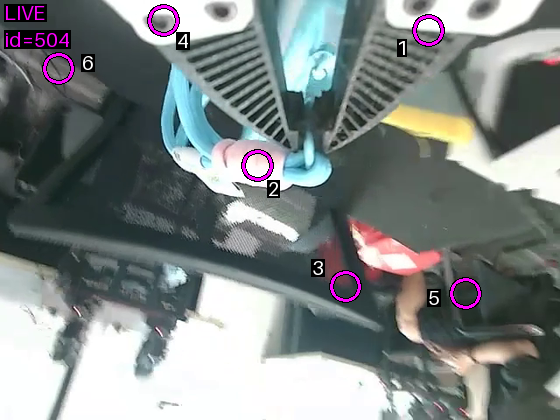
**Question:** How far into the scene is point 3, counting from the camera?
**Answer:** 21.6 in

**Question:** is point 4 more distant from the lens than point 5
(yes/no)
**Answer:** No

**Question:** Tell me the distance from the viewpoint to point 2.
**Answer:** 5.9 in

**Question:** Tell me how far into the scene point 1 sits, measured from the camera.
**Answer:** 3.1 in

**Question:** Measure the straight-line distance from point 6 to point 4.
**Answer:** 58.9 in

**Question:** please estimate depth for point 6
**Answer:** 52.2 in

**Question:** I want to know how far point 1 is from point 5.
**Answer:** 72.2 in

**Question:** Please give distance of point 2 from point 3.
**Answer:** 17.0 in

